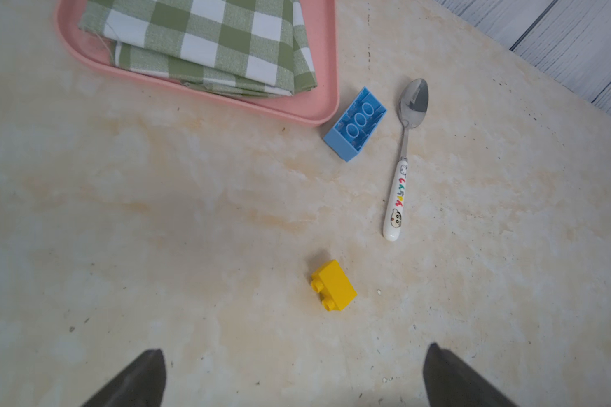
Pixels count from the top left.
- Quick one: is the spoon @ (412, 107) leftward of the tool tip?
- no
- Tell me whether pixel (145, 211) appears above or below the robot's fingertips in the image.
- In the image, pixel (145, 211) is above the robot's fingertips.
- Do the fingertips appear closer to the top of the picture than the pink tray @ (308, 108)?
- No.
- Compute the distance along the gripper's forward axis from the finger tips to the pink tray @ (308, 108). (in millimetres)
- About 207 millimetres.
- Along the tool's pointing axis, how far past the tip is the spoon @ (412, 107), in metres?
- Looks like 0.255 metres.
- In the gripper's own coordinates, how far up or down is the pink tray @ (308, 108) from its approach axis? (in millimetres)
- The gripper should go 43 millimetres up.
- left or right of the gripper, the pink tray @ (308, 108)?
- Right, no doubt.
